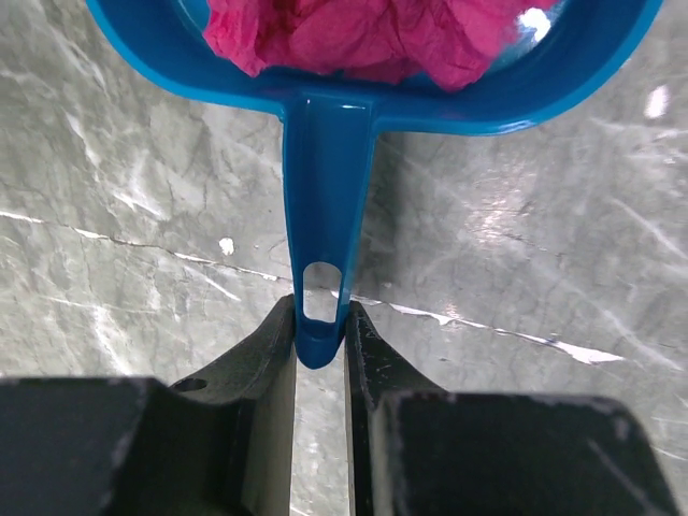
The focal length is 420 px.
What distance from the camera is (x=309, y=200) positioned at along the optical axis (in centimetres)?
10.7

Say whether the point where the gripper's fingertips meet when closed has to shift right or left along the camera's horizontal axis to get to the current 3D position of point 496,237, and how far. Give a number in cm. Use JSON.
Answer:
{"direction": "right", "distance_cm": 5.7}

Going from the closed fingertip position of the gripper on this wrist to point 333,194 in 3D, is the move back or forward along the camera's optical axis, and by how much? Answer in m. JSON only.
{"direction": "back", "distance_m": 0.044}

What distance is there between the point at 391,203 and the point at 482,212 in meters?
0.030

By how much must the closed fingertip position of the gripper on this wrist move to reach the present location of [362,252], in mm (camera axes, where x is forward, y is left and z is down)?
(0, -13, -21)

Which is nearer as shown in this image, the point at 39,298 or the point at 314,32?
the point at 314,32

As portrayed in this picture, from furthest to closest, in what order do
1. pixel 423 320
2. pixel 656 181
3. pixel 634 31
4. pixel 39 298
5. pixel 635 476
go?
pixel 39 298 → pixel 423 320 → pixel 656 181 → pixel 634 31 → pixel 635 476

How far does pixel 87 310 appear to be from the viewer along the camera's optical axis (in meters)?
0.179

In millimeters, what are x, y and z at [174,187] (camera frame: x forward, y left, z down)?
(149, 60, -26)

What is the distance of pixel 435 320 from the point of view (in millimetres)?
158

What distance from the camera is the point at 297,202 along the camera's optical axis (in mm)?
105

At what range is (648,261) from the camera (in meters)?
0.137

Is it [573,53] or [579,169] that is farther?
[579,169]

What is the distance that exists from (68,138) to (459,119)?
0.135 m

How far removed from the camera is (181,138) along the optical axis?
141mm

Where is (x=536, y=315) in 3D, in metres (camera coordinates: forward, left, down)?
(0.151, -0.070, 0.020)

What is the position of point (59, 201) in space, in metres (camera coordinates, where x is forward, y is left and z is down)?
(0.158, 0.107, -0.022)

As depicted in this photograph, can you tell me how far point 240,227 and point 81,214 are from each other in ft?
0.208

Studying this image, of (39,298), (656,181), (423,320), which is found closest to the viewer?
(656,181)

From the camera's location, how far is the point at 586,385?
16.1 cm

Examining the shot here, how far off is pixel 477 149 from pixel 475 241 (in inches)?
1.21

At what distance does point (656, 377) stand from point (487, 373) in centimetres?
6.1

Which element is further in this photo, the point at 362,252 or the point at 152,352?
the point at 152,352

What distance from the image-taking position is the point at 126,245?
0.531 ft

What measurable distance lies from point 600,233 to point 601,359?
0.051m

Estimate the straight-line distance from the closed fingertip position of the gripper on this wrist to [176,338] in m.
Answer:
0.073

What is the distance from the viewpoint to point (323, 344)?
0.105m
